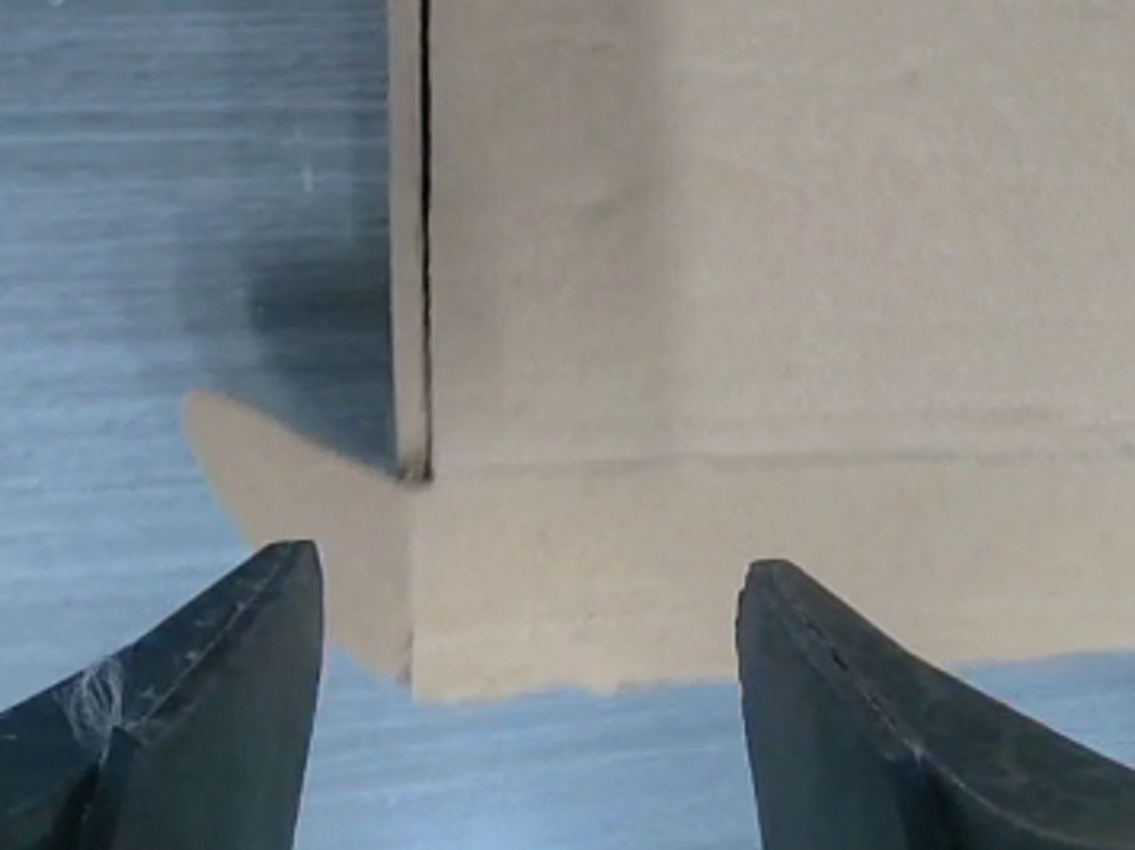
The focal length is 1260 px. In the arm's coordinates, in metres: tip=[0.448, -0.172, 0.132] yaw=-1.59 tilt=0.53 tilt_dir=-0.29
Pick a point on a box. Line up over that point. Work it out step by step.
Box: pixel (976, 78)
Going straight down, the gripper lands at: (466, 395)
Error right in the image ≈ 0.080 m
Error up in the image ≈ 0.050 m
Image right, in the arm's axes = (cos(yaw), sin(yaw)) = (cos(-1.59), sin(-1.59)) = (-0.019, -1.000)
Image up, in the arm's axes = (-sin(yaw), cos(yaw)) = (1.000, -0.019)
Move = error right × image right + error up × image up = 0.080 × (-0.019, -1.000) + 0.050 × (1.000, -0.019) = (0.048, -0.081) m
Target = tip + move = (0.448, -0.172) + (0.048, -0.081) = (0.496, -0.253) m
Length of the move = √(0.048² + (-0.081)²) = 0.094 m
Lined up before the move (within 0.02 m)? 0.094 ≥ 0.02, so no
